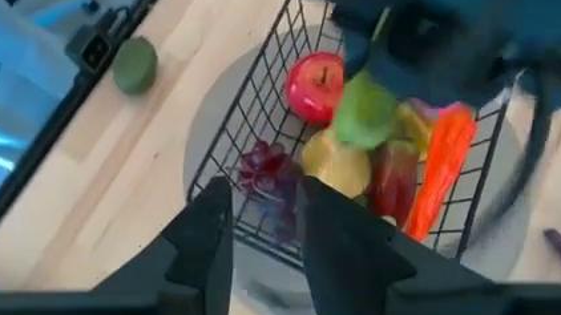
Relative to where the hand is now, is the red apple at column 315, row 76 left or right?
right
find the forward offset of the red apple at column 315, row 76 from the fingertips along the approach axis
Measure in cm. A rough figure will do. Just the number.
35
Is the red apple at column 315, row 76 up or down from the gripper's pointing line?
down
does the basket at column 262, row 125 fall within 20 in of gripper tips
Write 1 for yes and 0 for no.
1
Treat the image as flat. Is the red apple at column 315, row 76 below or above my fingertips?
above
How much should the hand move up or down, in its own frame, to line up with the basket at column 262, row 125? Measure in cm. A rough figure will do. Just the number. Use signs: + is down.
13
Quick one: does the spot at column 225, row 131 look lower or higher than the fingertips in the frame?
higher
